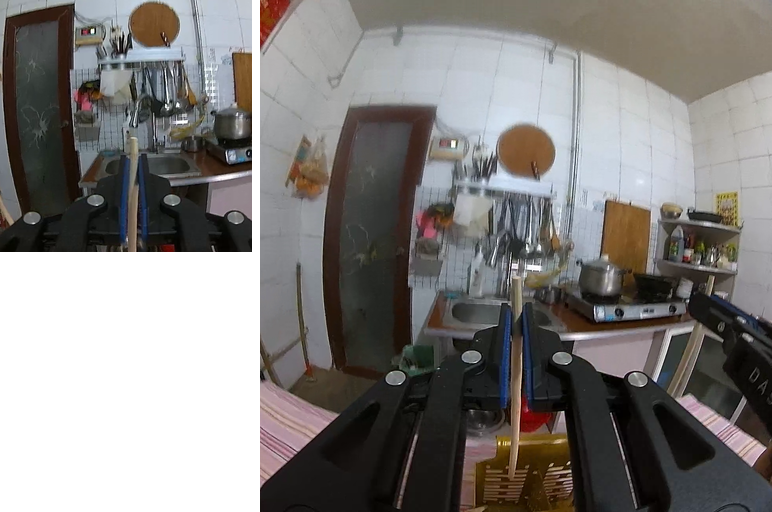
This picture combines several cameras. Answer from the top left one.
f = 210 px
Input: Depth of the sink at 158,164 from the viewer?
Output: 1.14 m
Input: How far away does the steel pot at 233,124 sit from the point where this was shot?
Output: 1.03 m
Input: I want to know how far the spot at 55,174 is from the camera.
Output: 1.59 m
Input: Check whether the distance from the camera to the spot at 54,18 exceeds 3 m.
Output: no
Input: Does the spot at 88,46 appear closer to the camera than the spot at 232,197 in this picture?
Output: no
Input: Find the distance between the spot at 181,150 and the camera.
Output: 1.36 m
